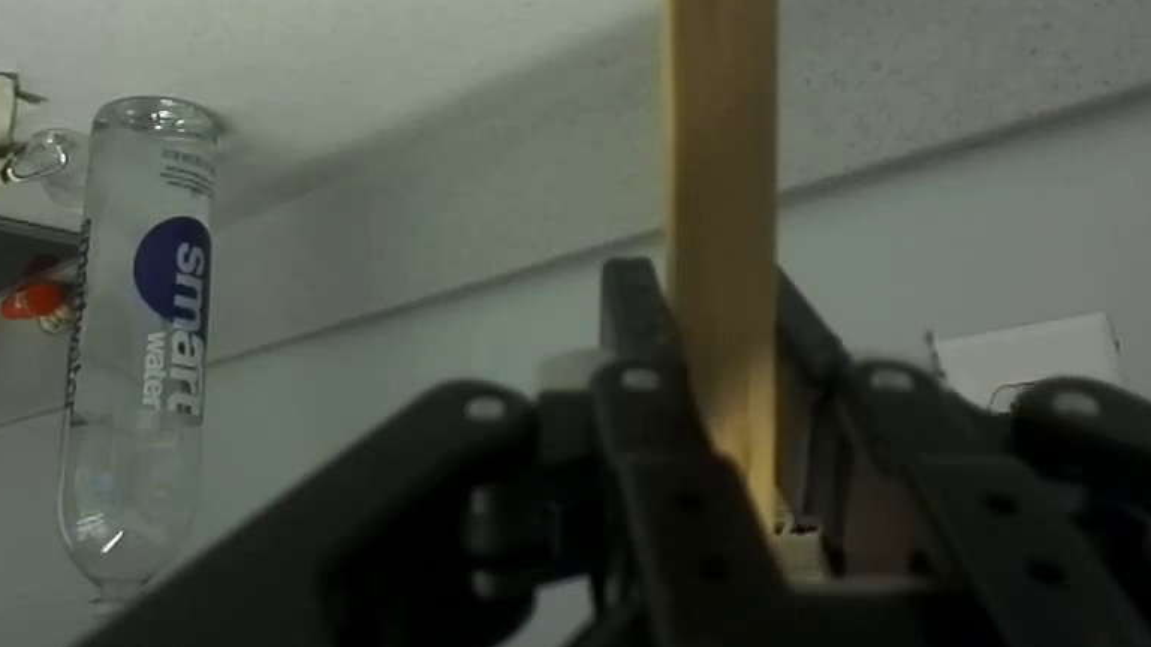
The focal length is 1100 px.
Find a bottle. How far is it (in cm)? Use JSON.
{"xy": [133, 373], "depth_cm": 58.0}
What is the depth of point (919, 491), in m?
0.10
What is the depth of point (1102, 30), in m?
0.44
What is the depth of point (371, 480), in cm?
10.8
